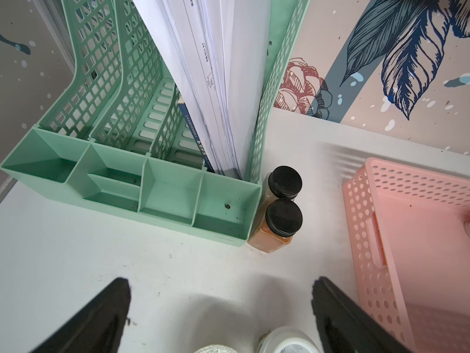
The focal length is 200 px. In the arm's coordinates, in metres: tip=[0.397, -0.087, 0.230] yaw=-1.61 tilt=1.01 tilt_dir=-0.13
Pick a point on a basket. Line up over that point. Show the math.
Basket: at (427, 293)
Spot straight below the gripper: (199, 293)
Error right in the picture ≈ 0.364 m
Error up in the picture ≈ -0.002 m
Picture right, in the arm's axes = (cos(yaw), sin(yaw)) = (cos(-1.61), sin(-1.61)) = (-0.039, -0.999)
Picture up, in the arm's axes = (-sin(yaw), cos(yaw)) = (0.999, -0.039)
Move = error right * picture right + error up * picture up = 0.364 * (-0.039, -0.999) + (-0.002) * (0.999, -0.039) = (-0.016, -0.364) m
Target = tip + move = (0.397, -0.087) + (-0.016, -0.364) = (0.381, -0.451) m
Distance to move = sqrt((-0.016)^2 + (-0.364)^2) = 0.364 m
Lined up before the move (within 0.02 m)? 0.364 >= 0.02, so no
